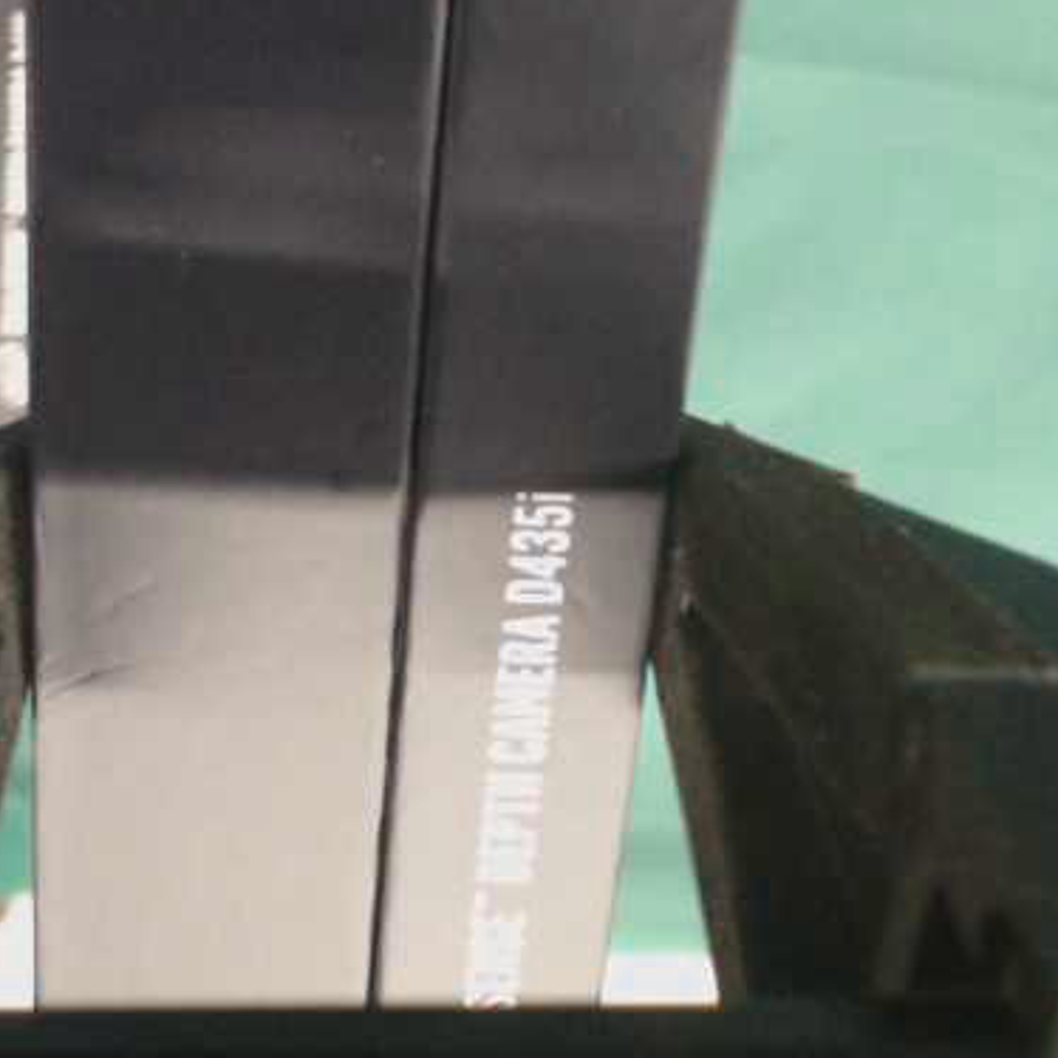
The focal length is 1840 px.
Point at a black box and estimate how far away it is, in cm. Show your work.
Location: (391, 267)
Endpoints: (32, 355), (688, 355)
Apparent size = 688 − 32 = 656 px
Real size ≈ 4.9 cm
Distance = focal length × real size / apparent size = 1840 × 4.9 / 656 = 13.7 cm
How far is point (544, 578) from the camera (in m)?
0.145
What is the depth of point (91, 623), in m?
0.146
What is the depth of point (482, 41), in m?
0.128
